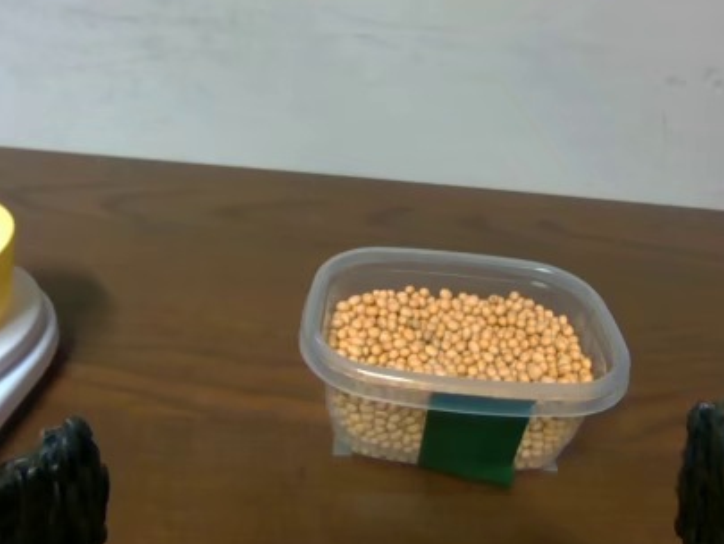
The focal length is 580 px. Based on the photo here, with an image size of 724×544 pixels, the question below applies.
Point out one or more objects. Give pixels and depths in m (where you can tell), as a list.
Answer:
- clear tub (599,382)
- tan beans (460,331): 0.309 m

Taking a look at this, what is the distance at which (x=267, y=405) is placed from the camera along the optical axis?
33.0cm

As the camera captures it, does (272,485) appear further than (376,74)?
No

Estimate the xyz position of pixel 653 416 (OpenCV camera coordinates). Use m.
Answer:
(0.174, 0.086, 0.339)

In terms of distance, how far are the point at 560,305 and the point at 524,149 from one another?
0.302m

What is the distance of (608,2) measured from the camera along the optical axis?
0.511 m

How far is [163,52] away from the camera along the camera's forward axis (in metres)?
0.549

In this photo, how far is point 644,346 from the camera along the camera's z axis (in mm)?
397

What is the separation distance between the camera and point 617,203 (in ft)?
1.975

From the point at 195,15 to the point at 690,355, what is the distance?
1.631ft

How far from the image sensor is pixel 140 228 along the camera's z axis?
49.5 cm

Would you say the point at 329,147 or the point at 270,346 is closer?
the point at 270,346

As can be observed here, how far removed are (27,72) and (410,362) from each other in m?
0.500

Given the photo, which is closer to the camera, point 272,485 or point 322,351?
point 322,351

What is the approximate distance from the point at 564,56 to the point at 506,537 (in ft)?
1.447

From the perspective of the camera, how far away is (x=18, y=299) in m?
0.328

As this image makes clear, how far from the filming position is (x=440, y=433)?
274mm

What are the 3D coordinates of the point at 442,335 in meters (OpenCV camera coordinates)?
(0.043, 0.033, 0.305)
